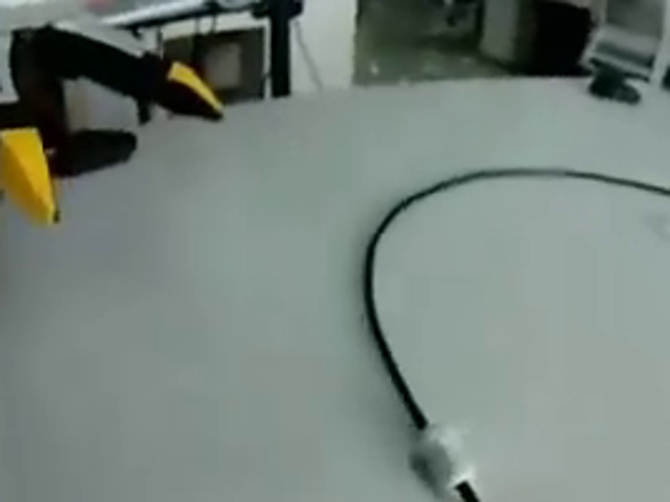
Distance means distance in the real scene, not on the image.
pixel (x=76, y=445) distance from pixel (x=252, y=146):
38.4 cm.
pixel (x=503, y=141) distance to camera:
59.9 cm.
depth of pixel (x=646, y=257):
40.3 cm.
